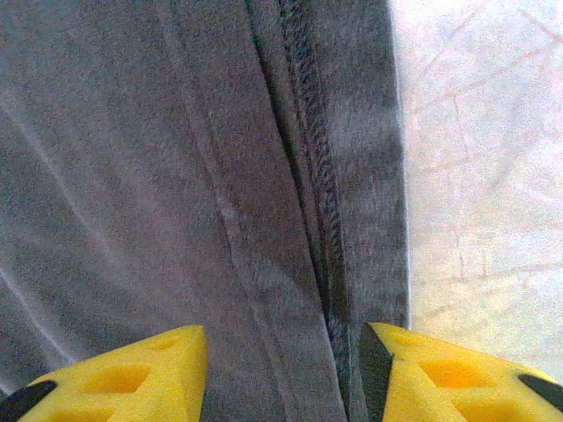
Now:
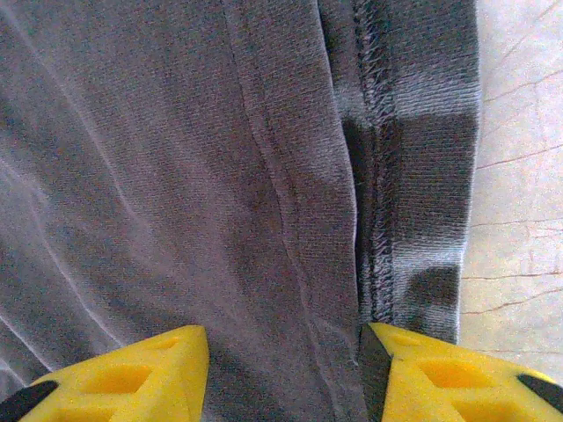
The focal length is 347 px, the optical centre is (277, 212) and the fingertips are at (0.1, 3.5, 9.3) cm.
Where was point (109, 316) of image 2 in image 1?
[62, 329]
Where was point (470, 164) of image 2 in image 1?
[401, 181]
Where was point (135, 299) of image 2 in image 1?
[89, 311]
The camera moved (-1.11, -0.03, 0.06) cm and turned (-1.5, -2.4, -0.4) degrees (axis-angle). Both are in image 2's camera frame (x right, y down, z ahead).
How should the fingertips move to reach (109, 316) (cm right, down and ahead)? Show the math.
Same point in image 1: (62, 329)
Lens distortion: small
Corrected for the turn = (62, 329) rotated by (1.5, 2.4, 0.4) degrees = (83, 315)
Disparity in x = 83 − 109 = -26 px
Pixels from centre = 83 − 277 = -194 px
Depth = (focal length × move right − pixels from centre × move ahead) / disparity = (347 × (-1.11) − (-194) × 0.06) / (-26) = (-385.17 − (-11.64)) / (-26) = -373.53 / (-26) = 14.4 cm
Right of the camera = (x − centre x) × depth / focal length = (109 − 277) × 14.4 / 347 = -7.0 cm
Down from the camera = (y − centre y) × depth / focal length = (316 − 212) × 14.4 / 347 = 4.3 cm
Offset = (right, down, depth) − fingertips = (-7.0, 4.3, 14.4) − (0.1, 3.5, 9.3) = (-7.1, 0.8, 5.1) cm
Would closing now pinch that exact spot? no
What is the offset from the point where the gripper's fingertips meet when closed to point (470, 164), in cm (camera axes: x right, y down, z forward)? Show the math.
Same point in image 1: (401, 181)
Lens distortion: small
Corrected for the turn = (401, 181) rotated by (1.5, 2.4, 0.4) degrees = (418, 172)
Disparity in x = 418 − 470 = -52 px
Pixels from centre = 418 − 277 = 141 px
Depth = (focal length × move right − pixels from centre × move ahead) / disparity = (347 × (-1.11) − 141 × 0.06) / (-52) = (-385.17 − 8.46) / (-52) = -393.63 / (-52) = 7.6 cm
Right of the camera = (x − centre x) × depth / focal length = (470 − 277) × 7.6 / 347 = 4.2 cm
Down from the camera = (y − centre y) × depth / focal length = (164 − 212) × 7.6 / 347 = -1.1 cm
Offset = (right, down, depth) − fingertips = (4.2, -1.1, 7.6) − (0.1, 3.5, 9.3) = (4.1, -4.6, -1.7) cm
Would closing now pinch that exact spot? no
